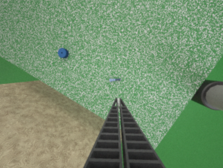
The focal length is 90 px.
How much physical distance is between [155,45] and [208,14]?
0.167 m

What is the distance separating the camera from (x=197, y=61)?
28.5cm

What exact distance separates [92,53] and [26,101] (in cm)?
73.0

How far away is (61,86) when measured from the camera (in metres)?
0.387

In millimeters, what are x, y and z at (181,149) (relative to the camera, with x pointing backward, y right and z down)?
(-1167, 878, 814)

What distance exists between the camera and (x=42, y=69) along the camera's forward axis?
39.3cm

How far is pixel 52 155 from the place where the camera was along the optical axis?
0.486 meters

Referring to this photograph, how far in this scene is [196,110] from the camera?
107.1cm

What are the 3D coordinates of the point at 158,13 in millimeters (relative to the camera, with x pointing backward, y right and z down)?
(-285, 154, -231)

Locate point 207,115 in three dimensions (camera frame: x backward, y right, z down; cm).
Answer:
(-105.8, 111.1, 35.8)

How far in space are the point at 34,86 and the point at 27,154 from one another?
2.182 feet

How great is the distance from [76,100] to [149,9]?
0.426m

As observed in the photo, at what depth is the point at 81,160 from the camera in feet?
1.741

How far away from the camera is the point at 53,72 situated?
0.385m

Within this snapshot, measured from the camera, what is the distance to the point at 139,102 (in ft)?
1.105

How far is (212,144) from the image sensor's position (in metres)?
1.092

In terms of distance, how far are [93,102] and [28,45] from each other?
376 millimetres
